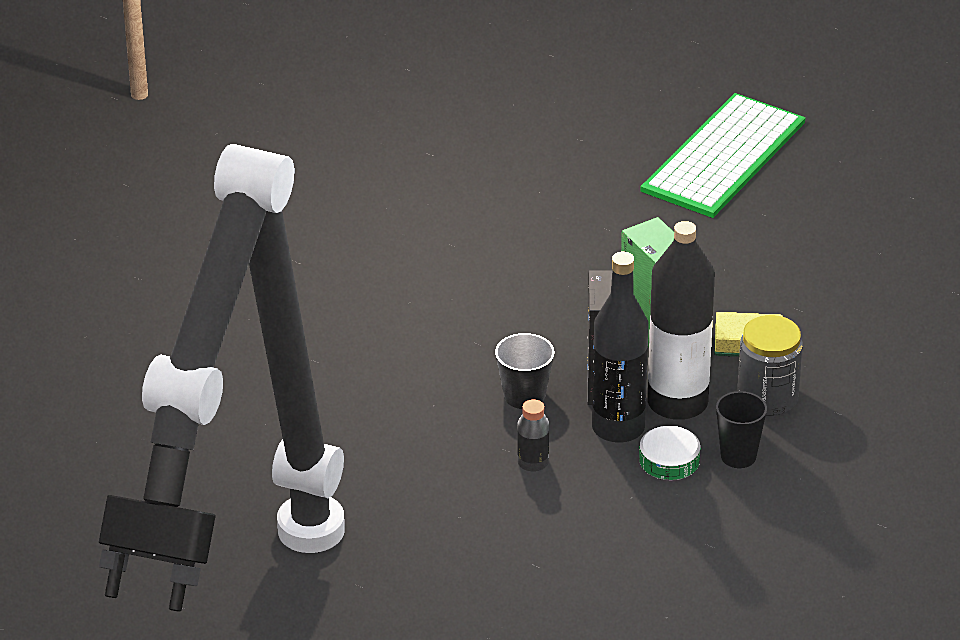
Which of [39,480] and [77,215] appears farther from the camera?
[77,215]

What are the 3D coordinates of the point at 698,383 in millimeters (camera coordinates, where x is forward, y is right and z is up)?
(4591, 311, -90)

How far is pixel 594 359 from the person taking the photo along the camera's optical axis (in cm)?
452.5

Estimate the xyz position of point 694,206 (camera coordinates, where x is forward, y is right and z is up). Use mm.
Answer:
(5001, 332, 176)

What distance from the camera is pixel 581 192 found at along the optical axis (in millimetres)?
5050

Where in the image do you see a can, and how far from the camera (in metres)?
(669,453), 4.512 metres

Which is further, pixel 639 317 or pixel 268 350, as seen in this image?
pixel 639 317

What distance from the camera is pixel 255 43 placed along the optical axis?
5.38 meters

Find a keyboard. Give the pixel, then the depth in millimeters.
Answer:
[723, 155], 5096 millimeters

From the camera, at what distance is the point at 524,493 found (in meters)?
4.50

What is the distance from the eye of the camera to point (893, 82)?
17.327ft

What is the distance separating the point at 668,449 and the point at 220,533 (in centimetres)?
63.6

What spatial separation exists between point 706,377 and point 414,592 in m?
0.56

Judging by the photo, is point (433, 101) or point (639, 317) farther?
point (433, 101)

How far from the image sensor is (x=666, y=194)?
502.2 centimetres

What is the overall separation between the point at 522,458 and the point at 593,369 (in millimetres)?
160

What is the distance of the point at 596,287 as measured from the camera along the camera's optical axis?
4.58 metres

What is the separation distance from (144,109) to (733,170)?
3.156 ft

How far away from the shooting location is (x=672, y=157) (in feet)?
16.72
